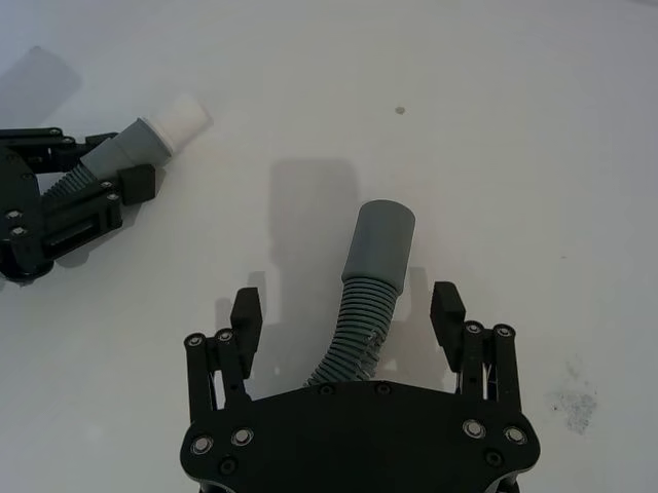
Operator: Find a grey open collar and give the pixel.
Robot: x=380, y=241
